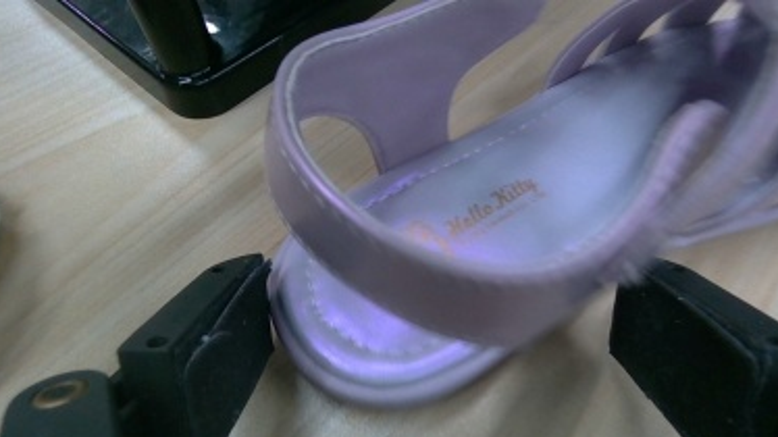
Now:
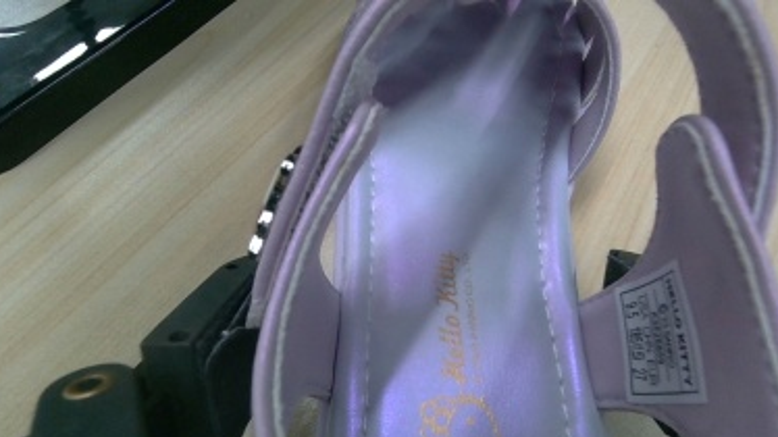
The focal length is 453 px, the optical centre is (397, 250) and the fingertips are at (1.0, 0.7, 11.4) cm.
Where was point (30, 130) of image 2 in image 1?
[243, 81]
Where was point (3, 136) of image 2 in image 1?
[225, 83]
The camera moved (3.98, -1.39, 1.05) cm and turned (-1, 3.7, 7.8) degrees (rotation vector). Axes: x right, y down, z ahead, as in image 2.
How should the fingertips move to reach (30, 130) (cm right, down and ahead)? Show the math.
Same point in image 1: (243, 81)
Lens distortion: small
With the camera's turn undone = (243, 81) rotated by (1, -3.7, -7.8) degrees = (186, 93)
Parallax in x = 186 - 30 = 156 px
Pixels from centre = 186 - 397 = -211 px
Depth = (focal length · move right - pixels from centre · move ahead) / parallax = (453 · 3.98 - (-211) · 1.05) / 156 = (1802.94 - (-221.55)) / 156 = 2024.49 / 156 = 13.0 cm
Right of the camera ≈ -10.7 cm
Down from the camera ≈ -3.5 cm
From the fingertips = (right, down, depth) - fingertips = (-10.7, -3.5, 13.0) - (1.0, 0.7, 11.4) = (-11.7, -4.2, 1.6) cm
Between the fingers? no
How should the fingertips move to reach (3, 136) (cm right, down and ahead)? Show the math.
Same point in image 1: (225, 83)
Lens distortion: small
With the camera's turn undone = (225, 83) rotated by (1, -3.7, -7.8) degrees = (167, 97)
Parallax in x = 167 - 3 = 164 px
Pixels from centre = 167 - 397 = -230 px
Depth = (focal length · move right - pixels from centre · move ahead) / parallax = (453 · 3.98 - (-230) · 1.05) / 164 = (1802.94 - (-241.5)) / 164 = 2044.44 / 164 = 12.5 cm
Right of the camera = (x - centre x) · depth / focal length = (3 - 397) · 12.5 / 453 = -10.9 cm
Down from the camera = (y - centre y) · depth / focal length = (136 - 250) · 12.5 / 453 = -3.1 cm
From the fingertips = (right, down, depth) - fingertips = (-10.9, -3.1, 12.5) - (1.0, 0.7, 11.4) = (-11.9, -3.8, 1.1) cm
Between the fingers? no
